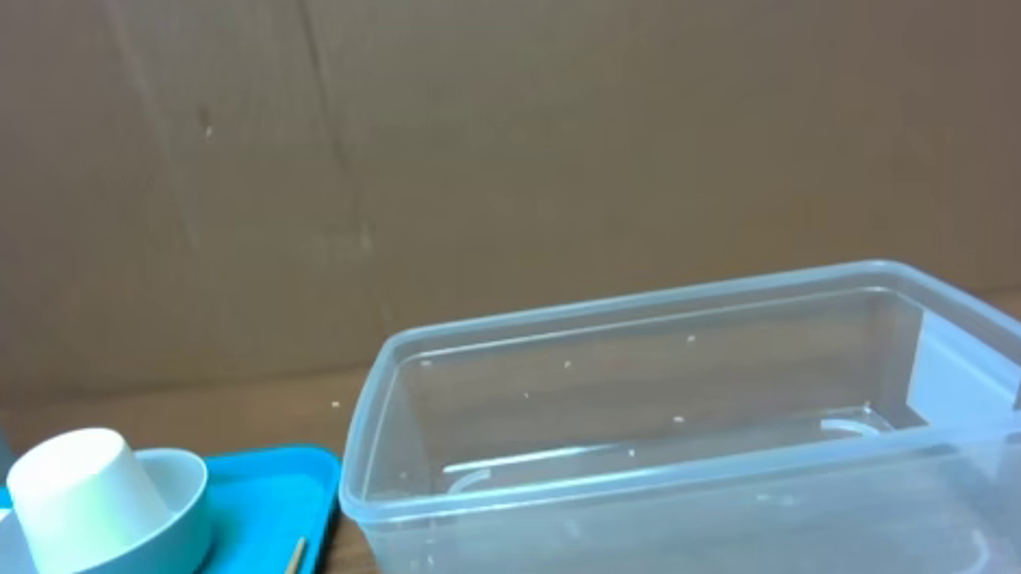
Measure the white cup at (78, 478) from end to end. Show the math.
Physical size: about 7.4 cm
Edges: (61, 434), (110, 558)
Size in pixels = sqrt((110 - 61)^2 + (558 - 434)^2) = 133 px
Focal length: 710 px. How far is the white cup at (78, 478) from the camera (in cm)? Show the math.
Depth = focal length * physical size / size in pixels = 710 * 7.4 / 133 = 39.5 cm
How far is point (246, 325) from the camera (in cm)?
64.3
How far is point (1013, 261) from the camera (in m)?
0.586
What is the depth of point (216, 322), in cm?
64.3
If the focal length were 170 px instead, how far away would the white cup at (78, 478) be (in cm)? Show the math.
Depth = focal length * physical size / size in pixels = 170 * 7.4 / 133 = 9.5 cm
